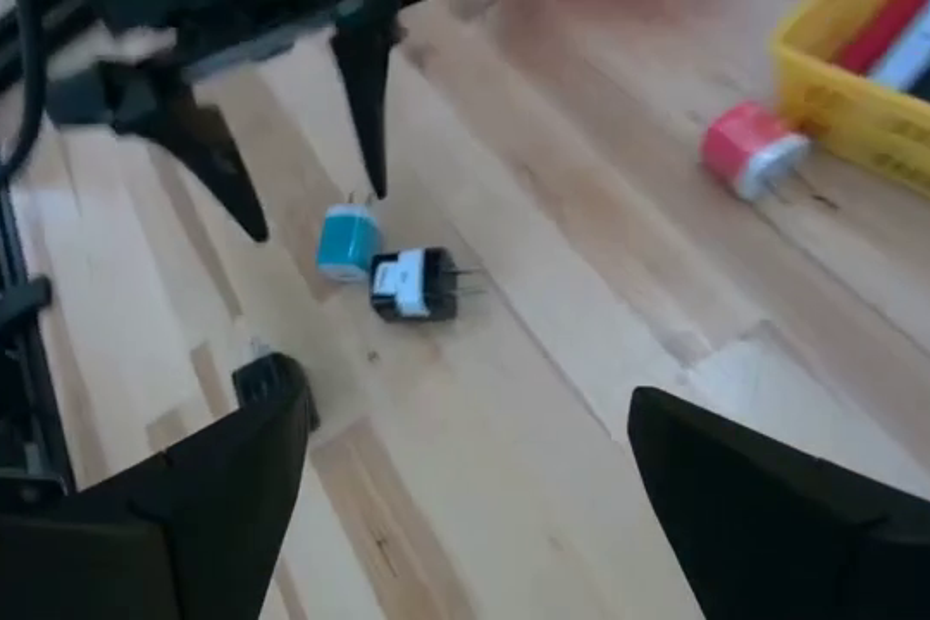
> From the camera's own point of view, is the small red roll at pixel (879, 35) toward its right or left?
right
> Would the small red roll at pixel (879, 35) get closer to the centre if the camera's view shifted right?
yes
